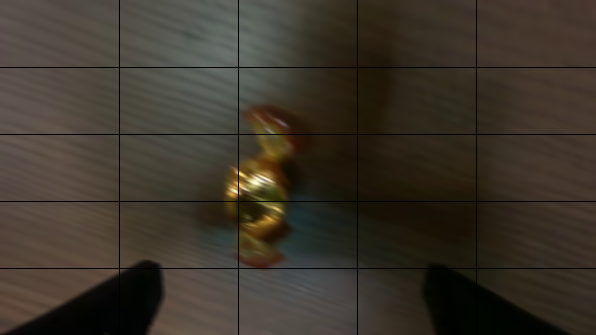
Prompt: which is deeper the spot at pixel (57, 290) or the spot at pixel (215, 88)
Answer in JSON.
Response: {"answer": "spot at pixel (57, 290)"}

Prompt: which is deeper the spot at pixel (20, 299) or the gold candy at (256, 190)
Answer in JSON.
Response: {"answer": "spot at pixel (20, 299)"}

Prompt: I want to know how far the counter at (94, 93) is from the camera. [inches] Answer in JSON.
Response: {"answer_in": 4.0}

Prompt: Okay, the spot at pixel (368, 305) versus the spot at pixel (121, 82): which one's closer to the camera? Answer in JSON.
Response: {"answer": "spot at pixel (121, 82)"}

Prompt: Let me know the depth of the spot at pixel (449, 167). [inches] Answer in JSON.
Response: {"answer_in": 4.0}

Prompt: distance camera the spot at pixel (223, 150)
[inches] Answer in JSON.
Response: {"answer_in": 4.1}

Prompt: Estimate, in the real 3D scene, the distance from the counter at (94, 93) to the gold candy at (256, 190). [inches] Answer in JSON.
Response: {"answer_in": 2.5}

